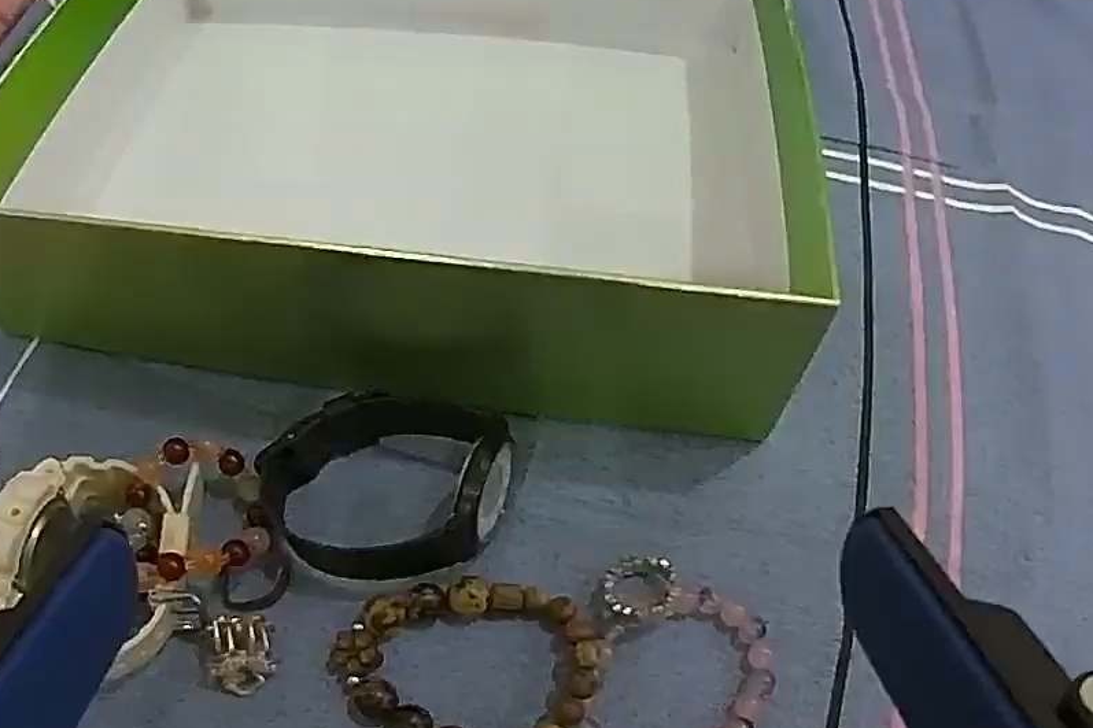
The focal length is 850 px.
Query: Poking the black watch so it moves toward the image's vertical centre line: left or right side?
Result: left
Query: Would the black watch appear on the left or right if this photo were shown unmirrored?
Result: left
